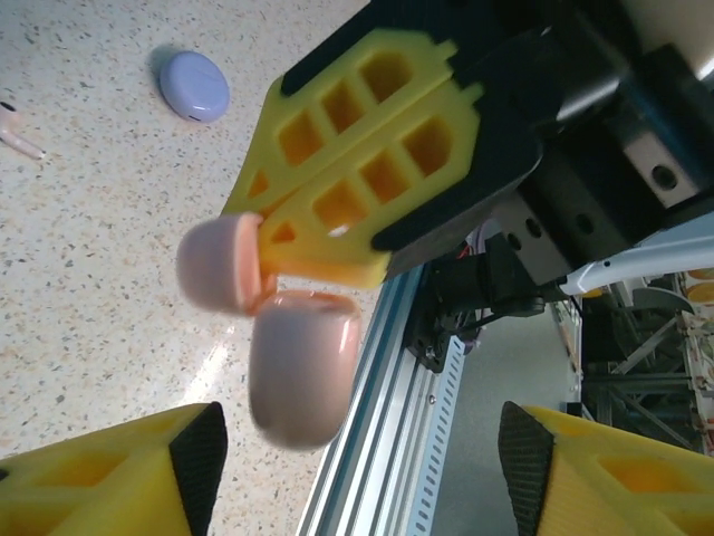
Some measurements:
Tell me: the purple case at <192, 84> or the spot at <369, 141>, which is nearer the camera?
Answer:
The spot at <369, 141> is the nearer one.
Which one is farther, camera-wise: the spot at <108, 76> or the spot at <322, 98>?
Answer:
The more distant is the spot at <108, 76>.
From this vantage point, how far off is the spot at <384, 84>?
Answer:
10 centimeters from the camera.
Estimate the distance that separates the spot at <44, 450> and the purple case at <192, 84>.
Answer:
Roughly 28 centimeters in a straight line.
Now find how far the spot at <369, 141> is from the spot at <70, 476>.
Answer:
It's about 8 centimeters.
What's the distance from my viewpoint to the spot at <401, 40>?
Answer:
Its depth is about 9 centimeters.
